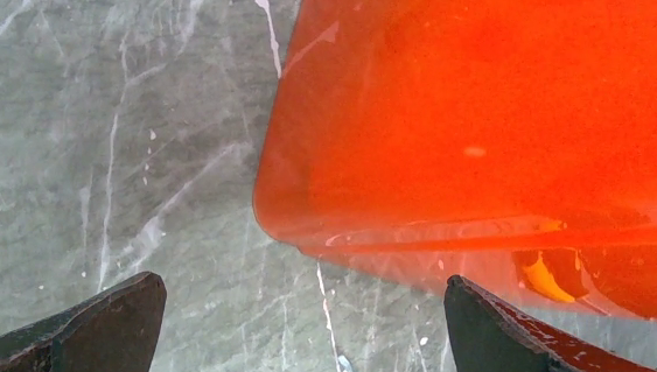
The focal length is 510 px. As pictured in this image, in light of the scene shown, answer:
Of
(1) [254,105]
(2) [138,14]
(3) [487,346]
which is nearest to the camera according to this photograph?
(3) [487,346]

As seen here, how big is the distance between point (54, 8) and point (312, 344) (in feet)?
0.90

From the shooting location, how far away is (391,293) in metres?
0.40

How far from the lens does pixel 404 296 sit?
407 mm

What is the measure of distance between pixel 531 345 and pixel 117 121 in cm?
29.0

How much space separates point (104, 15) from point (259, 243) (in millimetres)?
176

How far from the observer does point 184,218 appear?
0.33 m

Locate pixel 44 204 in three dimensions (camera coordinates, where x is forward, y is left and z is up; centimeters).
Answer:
(28.6, 16.3, -1.1)

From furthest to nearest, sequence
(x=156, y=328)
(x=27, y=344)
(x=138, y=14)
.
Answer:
1. (x=138, y=14)
2. (x=156, y=328)
3. (x=27, y=344)

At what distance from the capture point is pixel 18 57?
292mm

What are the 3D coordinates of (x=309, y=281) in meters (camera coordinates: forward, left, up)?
(0.365, 0.014, -0.070)

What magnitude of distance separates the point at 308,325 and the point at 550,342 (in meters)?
0.28

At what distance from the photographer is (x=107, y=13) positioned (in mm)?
323

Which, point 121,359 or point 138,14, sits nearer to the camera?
point 121,359

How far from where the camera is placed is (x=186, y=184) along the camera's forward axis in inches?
13.01

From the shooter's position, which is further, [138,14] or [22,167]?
[138,14]

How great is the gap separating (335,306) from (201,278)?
4.11 inches

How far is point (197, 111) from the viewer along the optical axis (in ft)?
1.12

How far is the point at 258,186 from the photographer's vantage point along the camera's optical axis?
353mm

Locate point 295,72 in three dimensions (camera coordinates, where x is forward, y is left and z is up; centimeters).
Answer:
(35.6, 2.3, 7.8)

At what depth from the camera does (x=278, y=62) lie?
38.1 cm

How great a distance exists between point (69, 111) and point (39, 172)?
0.04 meters

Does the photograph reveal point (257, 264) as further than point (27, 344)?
Yes
